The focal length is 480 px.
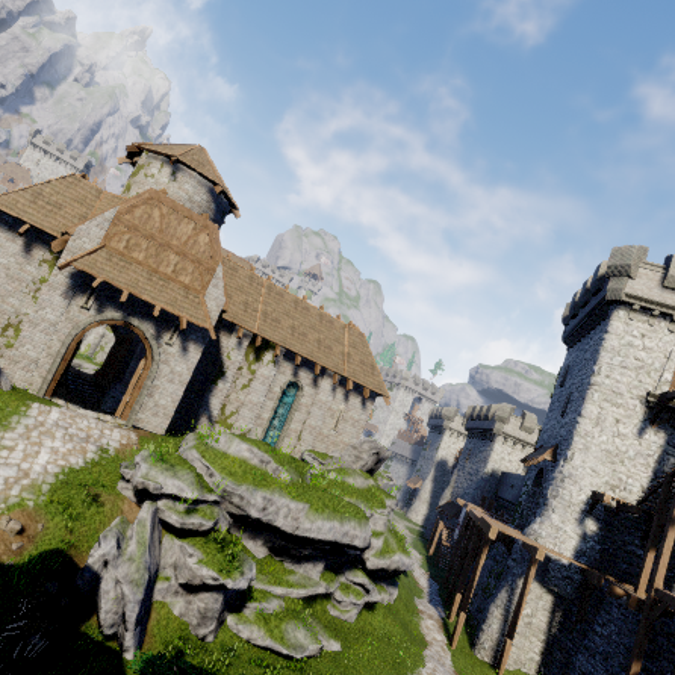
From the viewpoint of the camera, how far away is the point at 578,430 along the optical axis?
86.3 ft

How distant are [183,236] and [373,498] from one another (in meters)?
14.7

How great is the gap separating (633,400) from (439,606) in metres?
16.4

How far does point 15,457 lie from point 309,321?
1675 centimetres

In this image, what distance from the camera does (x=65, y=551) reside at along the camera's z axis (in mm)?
12092

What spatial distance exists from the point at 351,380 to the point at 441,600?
15700 mm

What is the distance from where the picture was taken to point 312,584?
702 inches

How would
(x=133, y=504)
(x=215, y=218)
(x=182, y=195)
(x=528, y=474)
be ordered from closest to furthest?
(x=133, y=504) → (x=182, y=195) → (x=215, y=218) → (x=528, y=474)

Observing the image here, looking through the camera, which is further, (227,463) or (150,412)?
(150,412)

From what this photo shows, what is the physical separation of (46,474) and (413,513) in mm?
63459

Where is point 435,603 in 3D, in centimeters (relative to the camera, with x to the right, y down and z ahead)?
(592, 1616, 2968)

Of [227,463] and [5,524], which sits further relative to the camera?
[227,463]

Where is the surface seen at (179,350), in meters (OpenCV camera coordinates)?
(-6.70, 0.54, 20.32)

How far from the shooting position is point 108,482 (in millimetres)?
14649

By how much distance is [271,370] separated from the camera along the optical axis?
25.6 metres

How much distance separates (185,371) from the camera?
20.5 metres

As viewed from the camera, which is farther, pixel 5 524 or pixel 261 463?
pixel 261 463

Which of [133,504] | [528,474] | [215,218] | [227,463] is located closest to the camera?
[133,504]

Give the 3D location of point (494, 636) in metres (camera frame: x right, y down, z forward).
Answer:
(7.44, 14.24, 23.30)

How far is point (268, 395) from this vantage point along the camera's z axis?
25.8 m

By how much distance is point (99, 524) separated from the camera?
13.3m

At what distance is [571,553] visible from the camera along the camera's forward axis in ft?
79.1

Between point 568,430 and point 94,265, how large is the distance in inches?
1006
